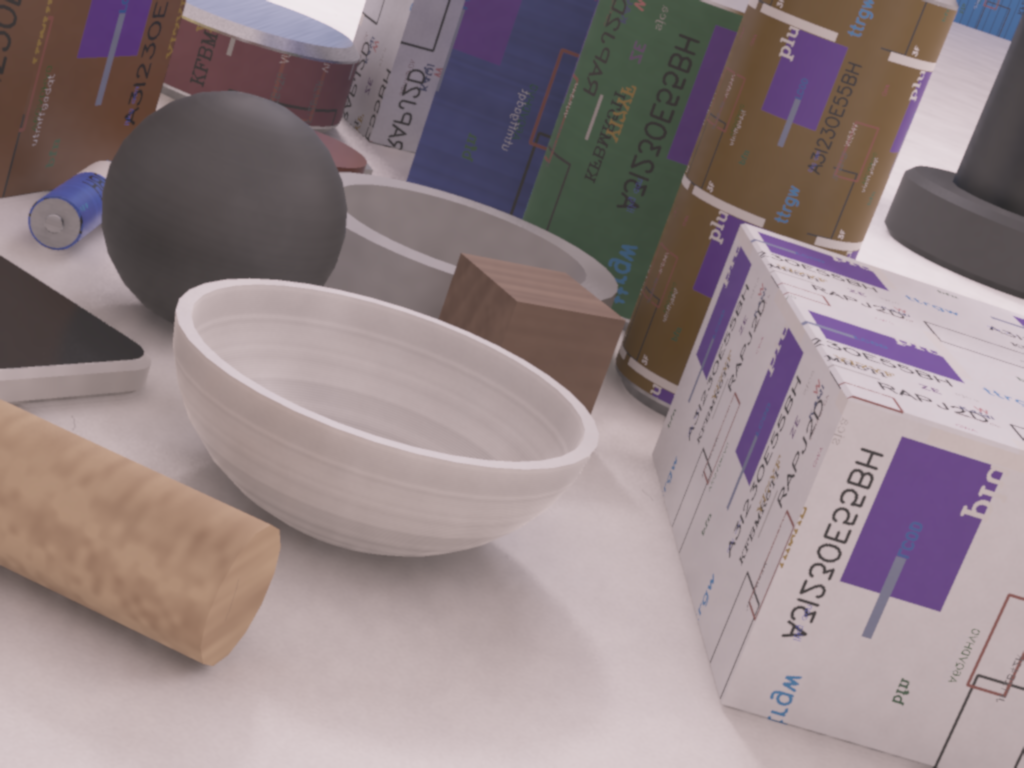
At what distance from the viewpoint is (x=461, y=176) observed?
657 millimetres

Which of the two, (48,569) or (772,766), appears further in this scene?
(772,766)

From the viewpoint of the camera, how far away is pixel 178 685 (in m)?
0.290

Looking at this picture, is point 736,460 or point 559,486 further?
point 736,460

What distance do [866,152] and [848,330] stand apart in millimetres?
120

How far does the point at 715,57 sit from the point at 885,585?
0.827 feet

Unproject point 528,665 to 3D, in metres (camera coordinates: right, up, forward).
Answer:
(0.003, -0.052, 0.338)

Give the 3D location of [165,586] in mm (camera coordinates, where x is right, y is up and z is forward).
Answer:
(-54, -32, 286)

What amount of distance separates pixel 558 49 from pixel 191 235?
0.837 ft

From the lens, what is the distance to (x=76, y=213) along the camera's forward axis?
46.6 centimetres

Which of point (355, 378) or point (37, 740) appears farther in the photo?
point (355, 378)

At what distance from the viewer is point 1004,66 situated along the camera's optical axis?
91.1cm

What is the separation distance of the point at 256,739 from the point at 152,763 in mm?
20

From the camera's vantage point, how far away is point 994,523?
337 millimetres

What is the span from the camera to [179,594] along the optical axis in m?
0.285

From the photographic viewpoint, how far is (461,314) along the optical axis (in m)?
0.466

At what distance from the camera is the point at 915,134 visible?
143.7cm
